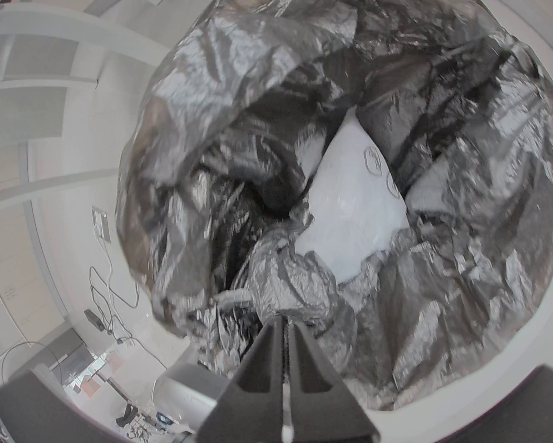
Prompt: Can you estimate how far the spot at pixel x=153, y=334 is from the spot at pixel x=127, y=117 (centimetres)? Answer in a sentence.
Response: The real-world distance between the spot at pixel x=127, y=117 and the spot at pixel x=153, y=334 is approximately 79.8 cm.

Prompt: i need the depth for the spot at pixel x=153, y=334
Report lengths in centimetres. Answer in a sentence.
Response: Along the camera's viewing axis, the spot at pixel x=153, y=334 is 62.6 cm out.

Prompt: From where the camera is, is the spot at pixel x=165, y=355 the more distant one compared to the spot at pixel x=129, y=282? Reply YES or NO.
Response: YES

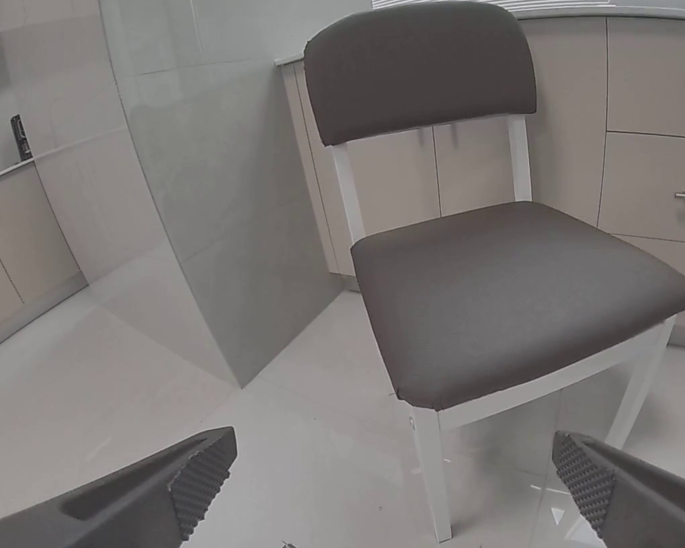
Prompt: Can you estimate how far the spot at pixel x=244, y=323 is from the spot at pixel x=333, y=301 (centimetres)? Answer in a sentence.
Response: The real-world distance between the spot at pixel x=333, y=301 and the spot at pixel x=244, y=323 is approximately 39.9 cm.

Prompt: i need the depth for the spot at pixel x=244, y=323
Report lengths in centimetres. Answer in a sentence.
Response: Along the camera's viewing axis, the spot at pixel x=244, y=323 is 92.4 cm out.

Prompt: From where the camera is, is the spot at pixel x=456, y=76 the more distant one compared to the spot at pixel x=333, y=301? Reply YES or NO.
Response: NO

